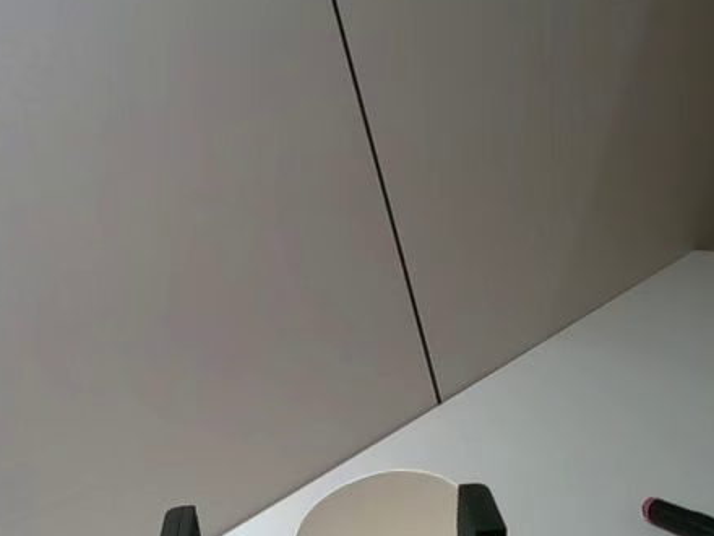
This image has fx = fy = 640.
Which is closer to where the photo was taken from, the surface at <81, 168> or the surface at <273, 101>?
a) the surface at <273, 101>
b) the surface at <81, 168>
-> b
the depth at the surface at <359, 332>?
a) 1.208 m
b) 2.638 m
c) 5.761 m
d) 0.553 m
-> d
Given the surface at <450, 507> and the surface at <375, 0>, return the one closer to the camera.
a) the surface at <450, 507>
b) the surface at <375, 0>
-> a
distance camera the surface at <419, 64>
a) 1.127 m
b) 0.568 m
c) 2.236 m
d) 0.286 m
-> b
The surface at <375, 0> is how far from the surface at <359, 332>?
a) 0.510 m
b) 0.274 m
-> b
